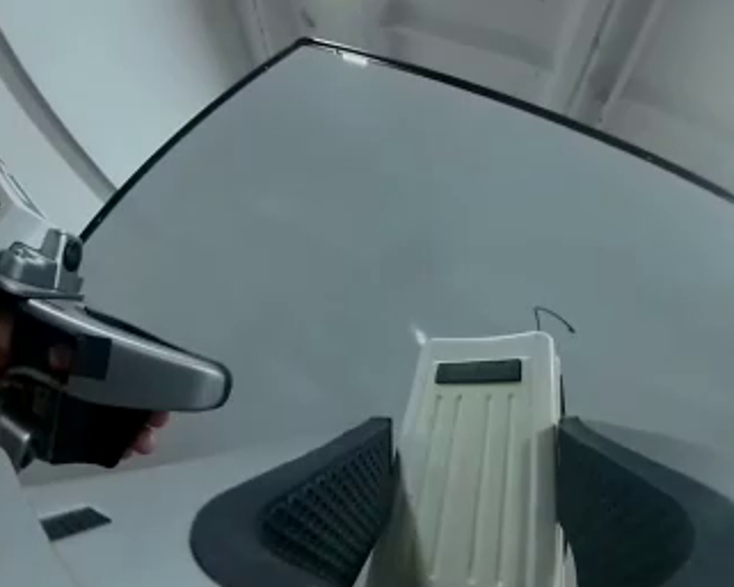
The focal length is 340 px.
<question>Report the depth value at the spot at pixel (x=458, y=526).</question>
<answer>3.8 inches</answer>
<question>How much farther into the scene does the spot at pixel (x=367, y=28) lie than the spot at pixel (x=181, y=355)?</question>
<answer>72.7 inches</answer>
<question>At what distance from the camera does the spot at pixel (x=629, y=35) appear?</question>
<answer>44.6 inches</answer>
